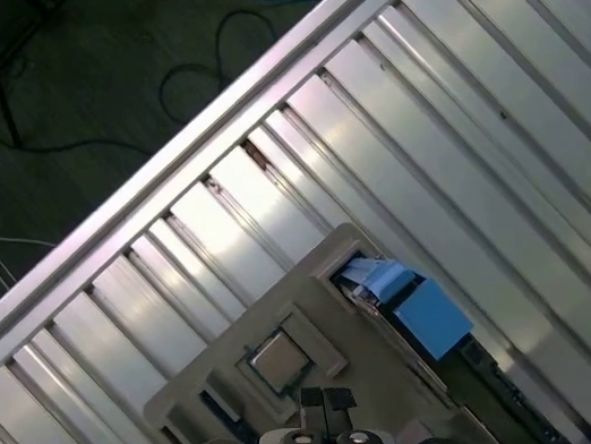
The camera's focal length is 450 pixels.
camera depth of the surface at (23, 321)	33.0 centimeters
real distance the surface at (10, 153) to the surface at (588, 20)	128.4 centimeters
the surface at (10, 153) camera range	118.0 centimeters
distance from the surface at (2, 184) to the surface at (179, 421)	113.9 centimeters
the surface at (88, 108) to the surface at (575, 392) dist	122.2 centimeters
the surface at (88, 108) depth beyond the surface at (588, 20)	83.7 centimeters
